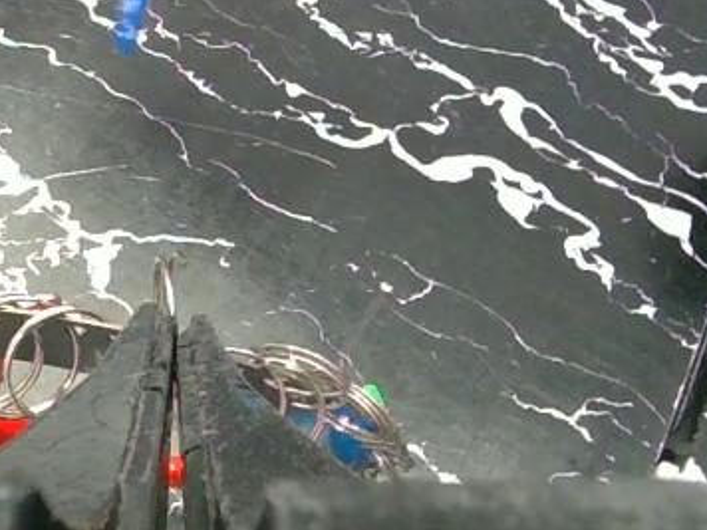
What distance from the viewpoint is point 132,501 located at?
7.0 centimetres

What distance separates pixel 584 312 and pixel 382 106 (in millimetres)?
111

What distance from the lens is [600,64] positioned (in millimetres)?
401

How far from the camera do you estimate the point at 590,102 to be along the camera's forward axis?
0.386 metres

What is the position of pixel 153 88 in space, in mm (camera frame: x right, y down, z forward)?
(-79, -70, 331)

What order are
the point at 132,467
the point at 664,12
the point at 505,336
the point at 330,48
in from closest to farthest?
the point at 132,467, the point at 505,336, the point at 330,48, the point at 664,12

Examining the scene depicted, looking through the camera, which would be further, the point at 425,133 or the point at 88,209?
the point at 425,133

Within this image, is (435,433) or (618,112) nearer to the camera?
(435,433)

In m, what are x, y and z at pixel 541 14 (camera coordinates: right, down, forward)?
(0.083, -0.114, 0.409)

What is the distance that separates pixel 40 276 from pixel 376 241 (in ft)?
0.398

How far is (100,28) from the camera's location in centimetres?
34.0

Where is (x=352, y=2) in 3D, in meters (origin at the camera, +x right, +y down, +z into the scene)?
(-0.001, -0.116, 0.383)

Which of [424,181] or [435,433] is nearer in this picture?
[435,433]

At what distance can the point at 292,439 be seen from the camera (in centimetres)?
8.9

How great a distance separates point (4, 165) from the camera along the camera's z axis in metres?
0.296

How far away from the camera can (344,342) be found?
0.298 m

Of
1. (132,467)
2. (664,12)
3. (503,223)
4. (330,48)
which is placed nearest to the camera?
(132,467)

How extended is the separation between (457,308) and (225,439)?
23.4cm

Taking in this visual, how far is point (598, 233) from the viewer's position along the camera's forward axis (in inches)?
13.80

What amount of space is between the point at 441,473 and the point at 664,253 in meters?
0.133

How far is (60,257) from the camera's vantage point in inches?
11.17

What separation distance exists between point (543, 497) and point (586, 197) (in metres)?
0.335
